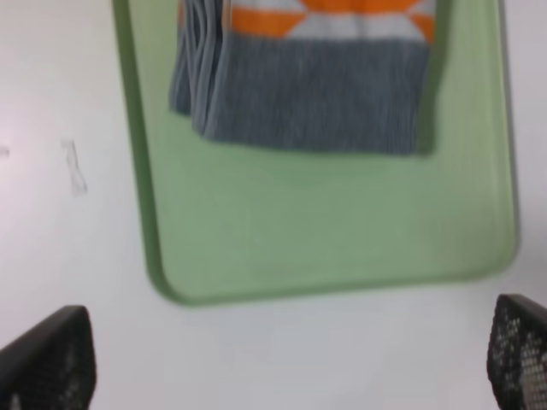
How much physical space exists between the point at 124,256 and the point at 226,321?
3.48 inches

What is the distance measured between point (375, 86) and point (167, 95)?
145 millimetres

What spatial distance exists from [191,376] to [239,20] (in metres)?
0.25

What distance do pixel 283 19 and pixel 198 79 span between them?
6.8 cm

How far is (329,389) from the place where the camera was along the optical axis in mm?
388

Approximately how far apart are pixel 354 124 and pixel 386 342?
0.542 ft

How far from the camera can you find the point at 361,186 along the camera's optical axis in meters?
0.38

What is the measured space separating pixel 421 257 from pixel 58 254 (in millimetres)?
264

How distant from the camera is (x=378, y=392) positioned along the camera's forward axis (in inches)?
15.31

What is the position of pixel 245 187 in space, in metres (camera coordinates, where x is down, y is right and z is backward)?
(-0.013, -0.021, -0.377)

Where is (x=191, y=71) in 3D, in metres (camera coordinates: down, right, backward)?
(-0.088, -0.055, -0.343)

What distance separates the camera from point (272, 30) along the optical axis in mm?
339

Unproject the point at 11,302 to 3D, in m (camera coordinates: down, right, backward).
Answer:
(0.071, -0.191, -0.381)

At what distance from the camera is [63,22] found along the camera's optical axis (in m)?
0.37

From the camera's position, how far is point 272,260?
381mm

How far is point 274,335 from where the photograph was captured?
1.264 feet

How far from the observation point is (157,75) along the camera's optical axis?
0.37 m

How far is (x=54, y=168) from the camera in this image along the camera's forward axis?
0.38m
